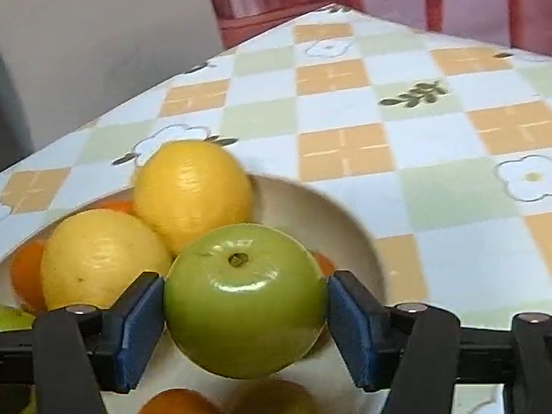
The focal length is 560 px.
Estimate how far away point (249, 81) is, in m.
0.444
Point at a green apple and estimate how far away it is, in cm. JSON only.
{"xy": [243, 292], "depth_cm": 12.9}
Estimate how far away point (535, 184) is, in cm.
25.8
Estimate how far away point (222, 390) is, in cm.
18.8
